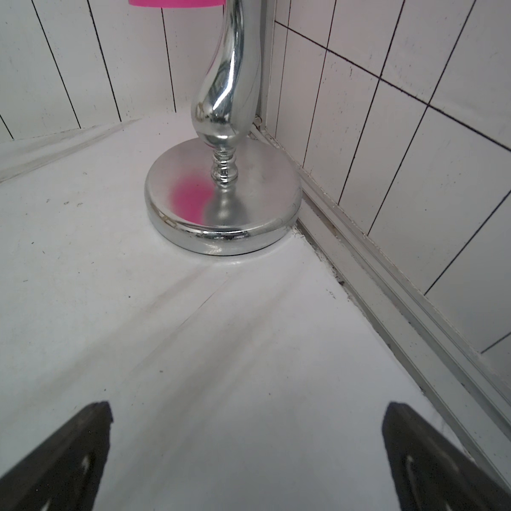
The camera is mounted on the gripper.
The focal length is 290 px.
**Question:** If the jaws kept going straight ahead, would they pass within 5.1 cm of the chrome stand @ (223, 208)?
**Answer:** Yes.

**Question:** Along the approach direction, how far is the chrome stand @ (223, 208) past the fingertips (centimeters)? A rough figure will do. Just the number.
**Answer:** 18

